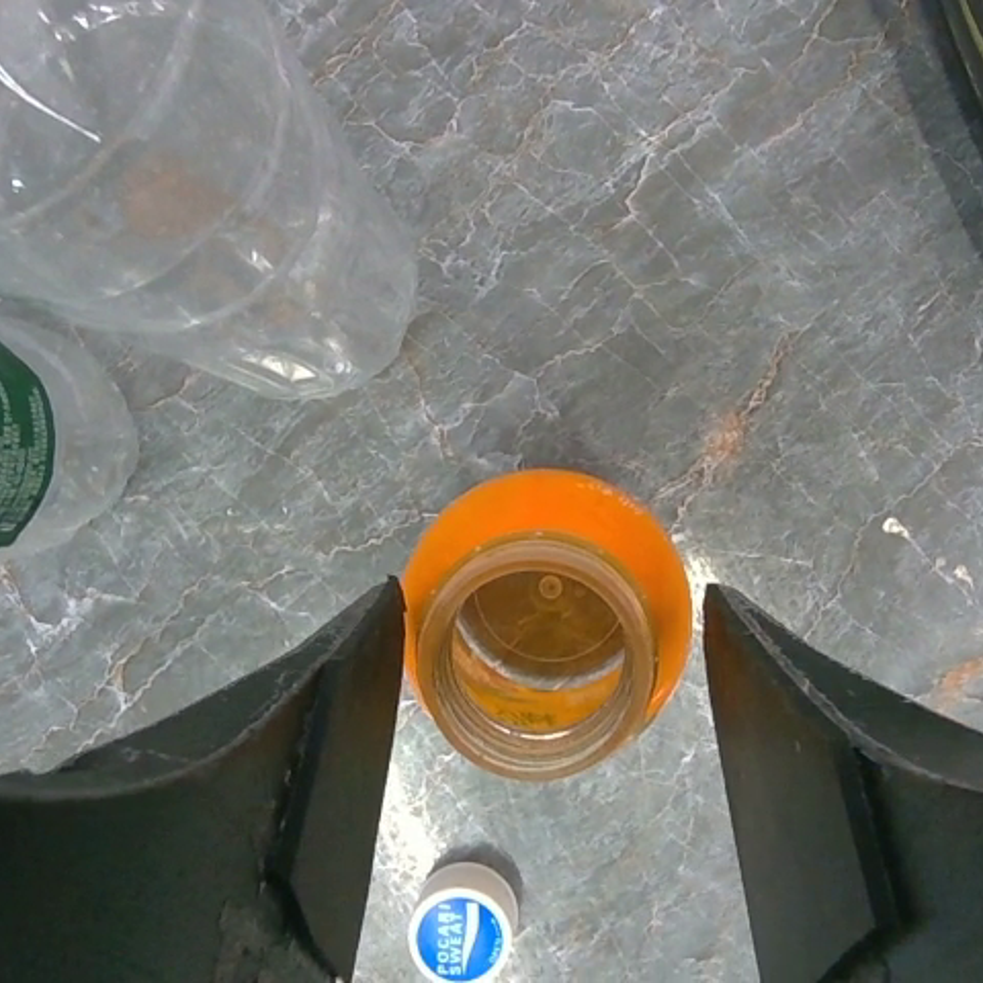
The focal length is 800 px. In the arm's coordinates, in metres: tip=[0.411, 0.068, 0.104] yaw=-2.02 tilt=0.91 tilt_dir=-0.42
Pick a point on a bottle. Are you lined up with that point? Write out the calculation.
Bottle: at (134, 168)
Where the gripper would land if lowered straight down: (569, 576)
Offset right in the image: about -0.050 m
Offset up in the image: about 0.060 m
Image right, in the arm's axes = (cos(yaw), sin(yaw)) = (cos(-2.02), sin(-2.02)) = (-0.434, -0.901)
Image up, in the arm's axes = (-sin(yaw), cos(yaw)) = (0.901, -0.434)
Move = offset right * image right + offset up * image up = -0.050 * (-0.434, -0.901) + 0.060 * (0.901, -0.434) = (0.076, 0.019) m
Target = tip + move = (0.411, 0.068) + (0.076, 0.019) = (0.487, 0.087) m
Distance to move = sqrt(0.076^2 + 0.019^2) = 0.078 m
Lined up (within 0.02 m)? 0.078 >= 0.02, so no
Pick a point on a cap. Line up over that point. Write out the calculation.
Cap: at (467, 912)
Where the gripper would land if lowered straight down: (569, 576)
Offset right in the image: about -0.030 m
Offset up in the image: about -0.093 m
Image right, in the arm's axes = (cos(yaw), sin(yaw)) = (cos(-2.02), sin(-2.02)) = (-0.434, -0.901)
Image up, in the arm's axes = (-sin(yaw), cos(yaw)) = (0.901, -0.434)
Move = offset right * image right + offset up * image up = -0.030 * (-0.434, -0.901) + (-0.093) * (0.901, -0.434) = (-0.071, 0.067) m
Target = tip + move = (0.411, 0.068) + (-0.071, 0.067) = (0.340, 0.135) m
Distance to move = sqrt((-0.071)^2 + 0.067^2) = 0.098 m
Already lined up (within 0.02 m)? 0.098 >= 0.02, so no
